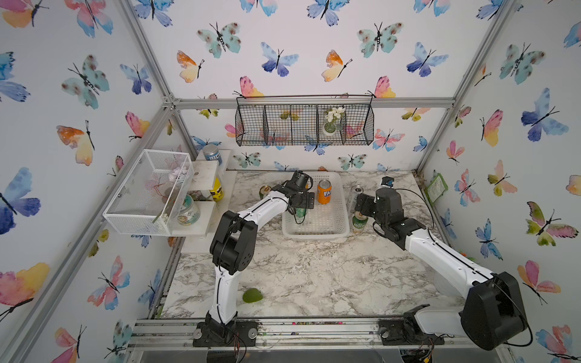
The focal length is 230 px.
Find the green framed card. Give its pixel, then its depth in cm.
(438, 186), 110.3 cm
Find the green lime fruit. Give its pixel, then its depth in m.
(254, 293), 0.821 m
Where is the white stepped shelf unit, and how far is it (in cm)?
(222, 171), 102.1 cm
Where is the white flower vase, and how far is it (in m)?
(334, 117), 0.909 m
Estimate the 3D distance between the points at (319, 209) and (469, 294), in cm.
70.2
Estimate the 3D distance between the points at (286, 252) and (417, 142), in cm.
82.8
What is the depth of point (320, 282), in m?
0.86
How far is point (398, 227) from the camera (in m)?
0.61
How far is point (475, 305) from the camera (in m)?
0.42
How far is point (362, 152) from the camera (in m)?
1.16
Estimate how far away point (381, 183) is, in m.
0.76
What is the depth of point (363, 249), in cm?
95.4
